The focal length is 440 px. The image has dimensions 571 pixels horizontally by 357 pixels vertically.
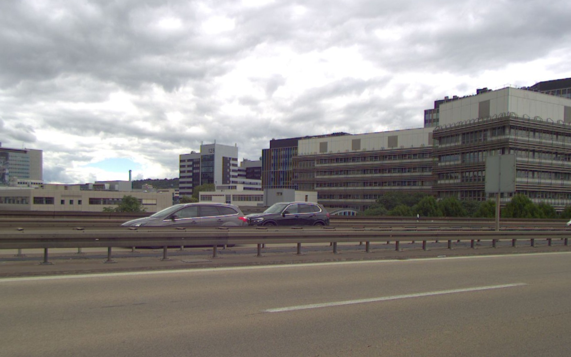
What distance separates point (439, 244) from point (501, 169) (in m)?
5.39

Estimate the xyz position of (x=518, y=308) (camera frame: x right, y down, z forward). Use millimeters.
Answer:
(3387, 1839, 6738)

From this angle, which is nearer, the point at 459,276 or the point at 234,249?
the point at 459,276

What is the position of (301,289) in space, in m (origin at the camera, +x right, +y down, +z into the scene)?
(0.25, 1.77, 7.27)

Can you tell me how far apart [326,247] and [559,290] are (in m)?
6.22

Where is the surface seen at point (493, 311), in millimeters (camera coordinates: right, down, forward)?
(2906, 1814, 6447)

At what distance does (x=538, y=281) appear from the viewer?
9.34 m

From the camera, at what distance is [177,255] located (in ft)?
33.3

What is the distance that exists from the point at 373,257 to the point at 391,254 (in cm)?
122

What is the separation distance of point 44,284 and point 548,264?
1222cm

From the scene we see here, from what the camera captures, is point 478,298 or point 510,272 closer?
point 478,298

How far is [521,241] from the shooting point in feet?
63.7

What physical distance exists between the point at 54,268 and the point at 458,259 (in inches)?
409

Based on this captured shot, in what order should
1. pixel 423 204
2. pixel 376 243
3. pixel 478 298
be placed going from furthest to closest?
pixel 423 204, pixel 376 243, pixel 478 298

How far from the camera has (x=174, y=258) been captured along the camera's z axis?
9.78 metres

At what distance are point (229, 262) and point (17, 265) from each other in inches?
173

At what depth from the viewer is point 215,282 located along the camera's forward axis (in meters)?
7.49

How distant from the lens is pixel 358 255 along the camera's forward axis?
41.1 feet

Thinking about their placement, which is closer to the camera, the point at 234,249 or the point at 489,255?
the point at 234,249

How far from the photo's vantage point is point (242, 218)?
49.9ft

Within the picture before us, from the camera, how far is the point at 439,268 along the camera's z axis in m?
10.7

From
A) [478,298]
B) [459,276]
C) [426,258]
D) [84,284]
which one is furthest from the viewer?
[426,258]

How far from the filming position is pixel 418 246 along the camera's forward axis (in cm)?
1524
